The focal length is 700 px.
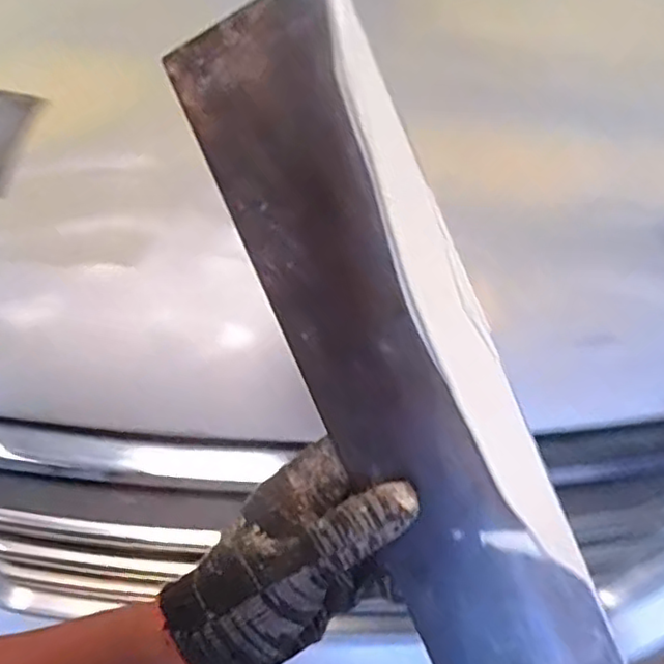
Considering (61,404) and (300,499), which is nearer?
(300,499)

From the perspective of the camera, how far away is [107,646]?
1.057 ft

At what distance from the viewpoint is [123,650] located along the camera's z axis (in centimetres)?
32.0

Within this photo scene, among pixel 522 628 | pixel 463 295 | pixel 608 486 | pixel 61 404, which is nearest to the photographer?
pixel 463 295

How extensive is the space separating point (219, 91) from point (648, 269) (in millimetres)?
472

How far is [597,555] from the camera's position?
721 millimetres

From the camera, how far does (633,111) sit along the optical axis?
2.215 feet

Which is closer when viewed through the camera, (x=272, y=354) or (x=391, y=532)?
(x=391, y=532)

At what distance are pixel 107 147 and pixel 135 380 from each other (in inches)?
8.26

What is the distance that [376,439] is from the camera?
33.0cm

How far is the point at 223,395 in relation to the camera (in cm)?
60.4

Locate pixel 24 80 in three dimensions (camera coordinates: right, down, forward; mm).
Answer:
(-280, -228, 651)

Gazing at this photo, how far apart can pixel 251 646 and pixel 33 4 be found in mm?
647

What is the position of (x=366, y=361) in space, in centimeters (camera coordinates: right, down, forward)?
(1.6, 1.4, 32.3)

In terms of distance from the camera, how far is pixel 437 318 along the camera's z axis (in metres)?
0.299

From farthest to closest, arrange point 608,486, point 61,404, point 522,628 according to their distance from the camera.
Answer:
1. point 608,486
2. point 61,404
3. point 522,628

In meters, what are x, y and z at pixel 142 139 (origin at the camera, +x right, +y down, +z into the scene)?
(-0.167, -0.169, 0.629)

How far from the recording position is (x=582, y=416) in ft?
2.023

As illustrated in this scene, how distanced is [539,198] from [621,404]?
198 millimetres

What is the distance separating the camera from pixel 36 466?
0.609 meters

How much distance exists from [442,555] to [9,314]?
17.16 inches

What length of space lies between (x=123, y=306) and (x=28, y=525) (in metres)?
0.224

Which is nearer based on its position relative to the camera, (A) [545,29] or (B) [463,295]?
(B) [463,295]
